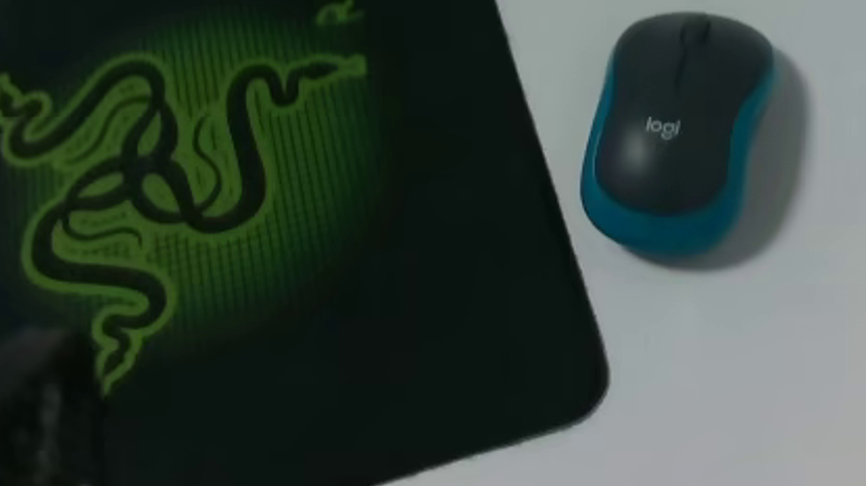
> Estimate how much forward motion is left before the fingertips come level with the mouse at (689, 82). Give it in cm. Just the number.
28
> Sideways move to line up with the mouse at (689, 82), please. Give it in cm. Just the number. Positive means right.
5
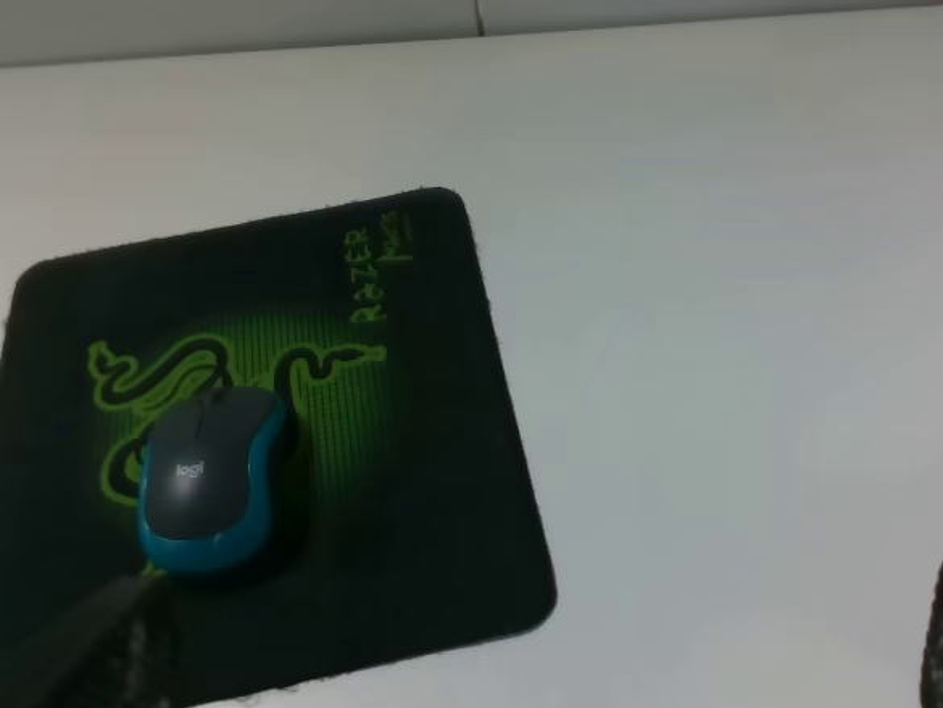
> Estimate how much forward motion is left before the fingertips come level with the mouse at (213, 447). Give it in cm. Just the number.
27
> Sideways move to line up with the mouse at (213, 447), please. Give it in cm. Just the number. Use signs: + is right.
-13
